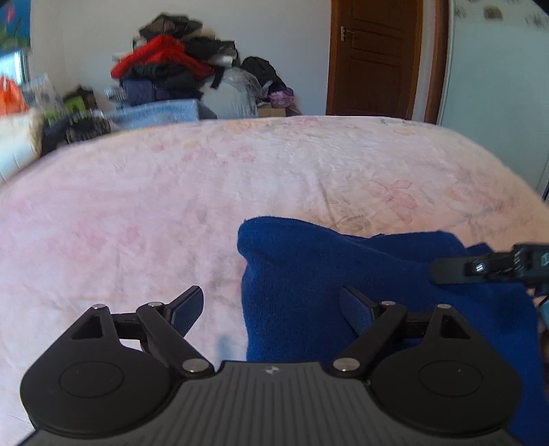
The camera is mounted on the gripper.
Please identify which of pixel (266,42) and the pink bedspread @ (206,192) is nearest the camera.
The pink bedspread @ (206,192).
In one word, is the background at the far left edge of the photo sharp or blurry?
Blurry
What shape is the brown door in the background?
An upright rectangle
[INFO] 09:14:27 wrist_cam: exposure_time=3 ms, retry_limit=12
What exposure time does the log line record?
3 ms
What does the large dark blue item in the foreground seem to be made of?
It seems to be made of soft fabric.
